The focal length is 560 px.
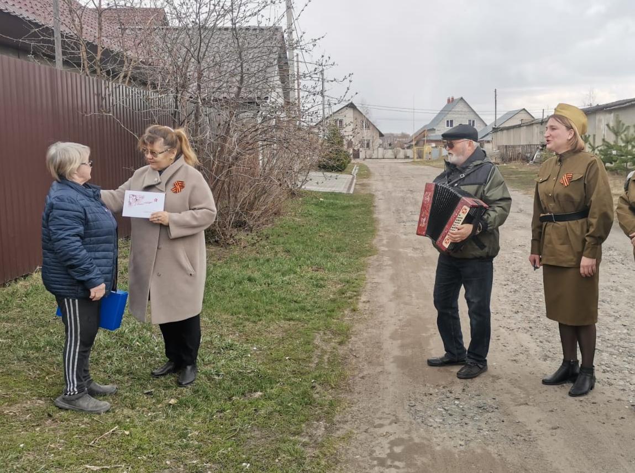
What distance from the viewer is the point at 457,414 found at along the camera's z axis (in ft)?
13.0

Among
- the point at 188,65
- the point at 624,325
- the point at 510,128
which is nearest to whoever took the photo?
the point at 624,325

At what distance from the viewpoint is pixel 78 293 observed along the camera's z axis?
3584 mm

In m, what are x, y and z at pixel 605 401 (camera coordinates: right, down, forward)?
(2.08, 1.19, 4.06)

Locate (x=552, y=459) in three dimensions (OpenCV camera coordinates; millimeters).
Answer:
(1393, 1324, 3332)

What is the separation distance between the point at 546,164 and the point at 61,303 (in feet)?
12.2

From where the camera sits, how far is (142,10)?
8969mm

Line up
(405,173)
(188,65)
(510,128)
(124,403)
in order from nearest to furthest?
(124,403) → (188,65) → (405,173) → (510,128)

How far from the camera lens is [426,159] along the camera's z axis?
59.0m

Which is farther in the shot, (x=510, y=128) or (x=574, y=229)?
(x=510, y=128)

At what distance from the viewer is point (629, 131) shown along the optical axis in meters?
23.8

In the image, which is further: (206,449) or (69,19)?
(69,19)

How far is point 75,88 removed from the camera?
803 centimetres

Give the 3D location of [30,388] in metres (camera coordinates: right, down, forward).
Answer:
(-2.06, 1.09, 4.03)

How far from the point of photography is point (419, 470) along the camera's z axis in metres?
3.27

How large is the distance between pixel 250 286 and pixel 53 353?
2.94m

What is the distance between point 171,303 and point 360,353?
199 centimetres

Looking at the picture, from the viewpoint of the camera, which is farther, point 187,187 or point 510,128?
point 510,128

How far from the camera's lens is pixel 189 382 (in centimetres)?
430

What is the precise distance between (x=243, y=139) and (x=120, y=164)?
2.27 meters

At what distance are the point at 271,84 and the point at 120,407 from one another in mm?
6470

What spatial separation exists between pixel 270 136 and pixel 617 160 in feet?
46.4

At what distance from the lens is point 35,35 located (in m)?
11.5
